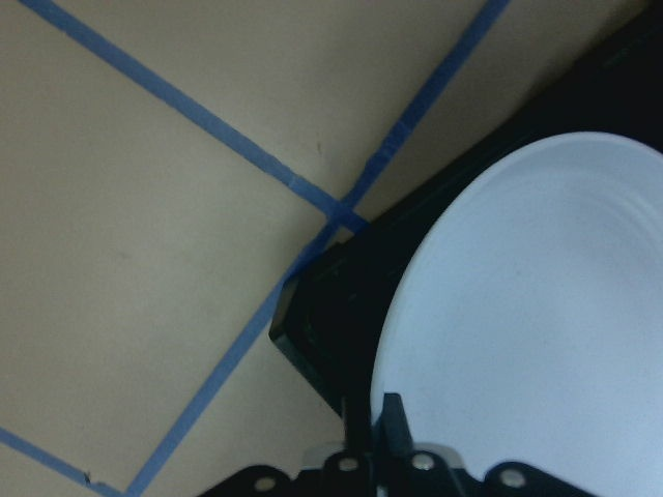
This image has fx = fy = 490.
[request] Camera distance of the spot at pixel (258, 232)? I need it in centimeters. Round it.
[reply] Depth: 27 cm.
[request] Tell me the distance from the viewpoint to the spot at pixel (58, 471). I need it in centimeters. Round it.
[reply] I'd say 31 cm.
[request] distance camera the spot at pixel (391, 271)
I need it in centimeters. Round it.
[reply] Maybe 25 cm.
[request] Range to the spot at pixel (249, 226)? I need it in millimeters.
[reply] Depth: 267 mm.
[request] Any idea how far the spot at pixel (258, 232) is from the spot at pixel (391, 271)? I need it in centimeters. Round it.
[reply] ~8 cm
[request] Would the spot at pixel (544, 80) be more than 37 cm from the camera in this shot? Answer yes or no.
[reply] no
